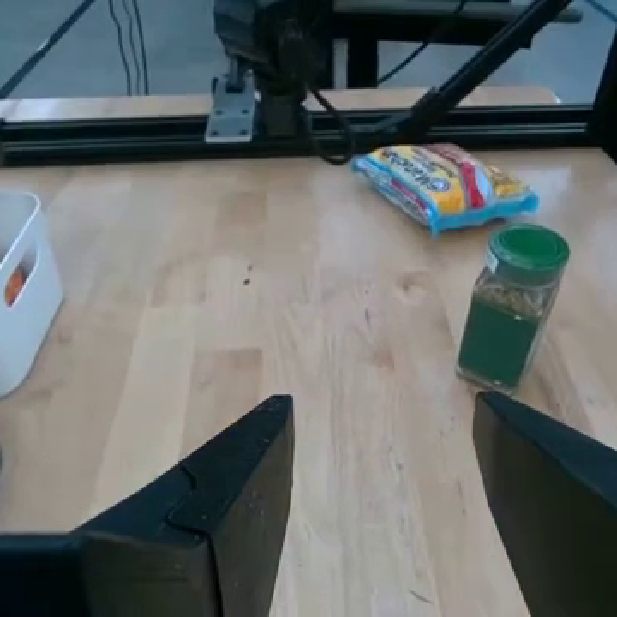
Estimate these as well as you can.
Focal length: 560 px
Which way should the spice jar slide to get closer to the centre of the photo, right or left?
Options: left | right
left
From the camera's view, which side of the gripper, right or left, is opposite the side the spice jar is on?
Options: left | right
left
